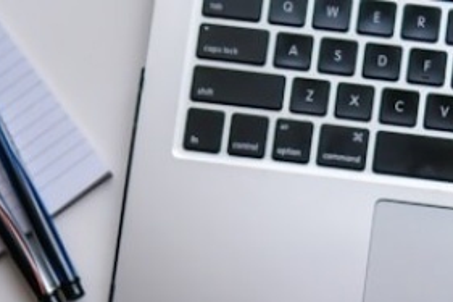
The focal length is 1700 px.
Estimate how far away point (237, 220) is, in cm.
71.5
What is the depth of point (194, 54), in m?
0.72
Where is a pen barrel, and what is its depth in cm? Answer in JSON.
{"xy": [24, 189], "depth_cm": 73.4}
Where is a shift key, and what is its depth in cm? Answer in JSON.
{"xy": [237, 88], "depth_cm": 71.5}
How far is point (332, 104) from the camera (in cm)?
71.2
